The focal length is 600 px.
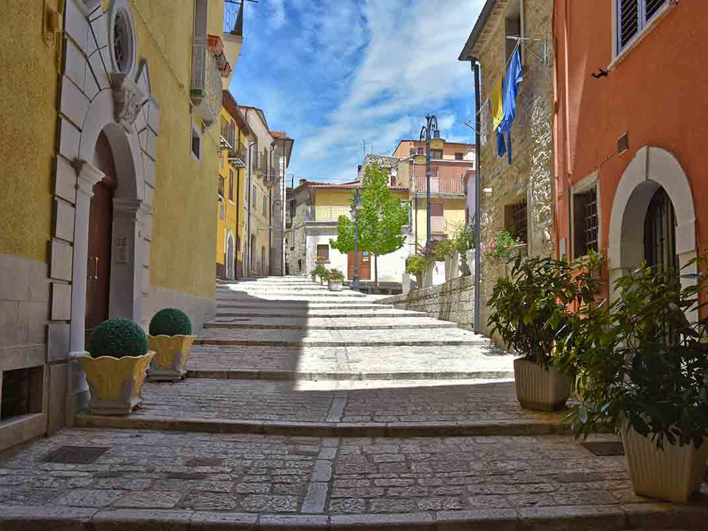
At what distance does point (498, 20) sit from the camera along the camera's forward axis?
10.9 m

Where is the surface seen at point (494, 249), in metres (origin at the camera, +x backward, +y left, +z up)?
(-10.24, -2.42, 0.28)

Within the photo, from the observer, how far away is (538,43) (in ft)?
29.6

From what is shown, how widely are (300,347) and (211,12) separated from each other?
22.1 feet

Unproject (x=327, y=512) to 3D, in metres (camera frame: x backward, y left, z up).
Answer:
(-3.68, 0.16, -1.52)

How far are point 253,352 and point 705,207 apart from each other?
7.43 meters

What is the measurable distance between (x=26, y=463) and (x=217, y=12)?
10506 mm

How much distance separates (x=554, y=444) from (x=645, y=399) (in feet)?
5.50

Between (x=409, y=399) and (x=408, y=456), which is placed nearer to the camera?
(x=408, y=456)

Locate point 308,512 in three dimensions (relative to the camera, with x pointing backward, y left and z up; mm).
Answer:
(-3671, 276, -1515)

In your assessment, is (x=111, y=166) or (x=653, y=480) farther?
(x=111, y=166)

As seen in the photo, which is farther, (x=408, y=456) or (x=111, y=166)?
(x=111, y=166)

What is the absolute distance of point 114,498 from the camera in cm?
382

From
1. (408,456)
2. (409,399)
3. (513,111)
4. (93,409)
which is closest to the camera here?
(408,456)

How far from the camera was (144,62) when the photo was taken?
25.0ft

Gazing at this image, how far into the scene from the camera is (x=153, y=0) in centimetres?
816

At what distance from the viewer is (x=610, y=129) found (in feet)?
21.1

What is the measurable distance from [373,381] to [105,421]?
3.58 m

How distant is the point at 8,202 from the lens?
4.70m

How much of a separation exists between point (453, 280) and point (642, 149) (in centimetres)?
799

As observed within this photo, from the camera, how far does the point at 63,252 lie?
18.3ft

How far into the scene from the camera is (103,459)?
4.70 meters

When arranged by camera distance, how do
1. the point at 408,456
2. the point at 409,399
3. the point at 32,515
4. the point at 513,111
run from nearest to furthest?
the point at 32,515 < the point at 408,456 < the point at 409,399 < the point at 513,111
